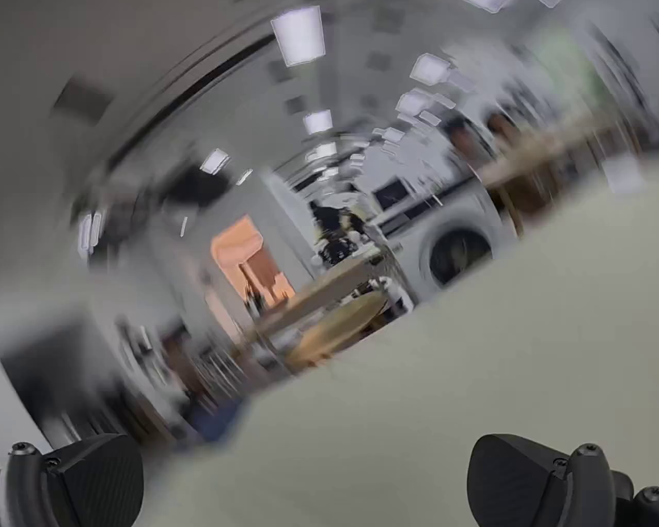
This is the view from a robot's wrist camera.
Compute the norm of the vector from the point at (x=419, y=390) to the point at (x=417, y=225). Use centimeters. 98.4 cm
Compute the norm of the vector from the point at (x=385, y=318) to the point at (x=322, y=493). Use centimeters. 121.1 cm
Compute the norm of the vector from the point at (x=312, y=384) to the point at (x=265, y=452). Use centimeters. 28.8 cm
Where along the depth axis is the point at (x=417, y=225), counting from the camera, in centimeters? Somewhere near 135.1 cm.
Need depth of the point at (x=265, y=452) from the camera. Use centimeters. Roughly 67.1 cm from the viewpoint.
